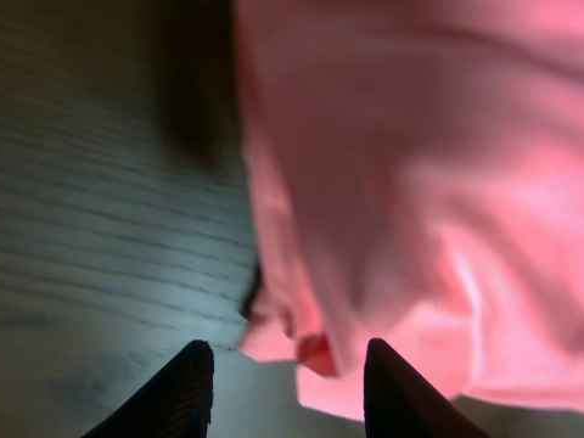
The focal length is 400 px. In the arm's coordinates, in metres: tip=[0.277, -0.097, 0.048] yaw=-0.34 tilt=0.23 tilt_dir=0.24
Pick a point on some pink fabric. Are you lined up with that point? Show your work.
Pink fabric: pixel (456, 119)
Where the gripper would land: (248, 256)
Error right in the picture ≈ 0.068 m
Error up in the picture ≈ 0.053 m
Picture right, in the arm's axes = (cos(yaw), sin(yaw)) = (cos(-0.34), sin(-0.34)) = (0.943, -0.333)
Picture up, in the arm's axes = (-sin(yaw), cos(yaw)) = (0.333, 0.943)
Move = error right × picture right + error up × picture up = 0.068 × (0.943, -0.333) + 0.053 × (0.333, 0.943) = (0.082, 0.027) m
Target = tip + move = (0.277, -0.097) + (0.082, 0.027) = (0.359, -0.070) m
Length of the move = √(0.082² + 0.027²) = 0.086 m
Lined up (within 0.02 m)? 0.086 ≥ 0.02, so no
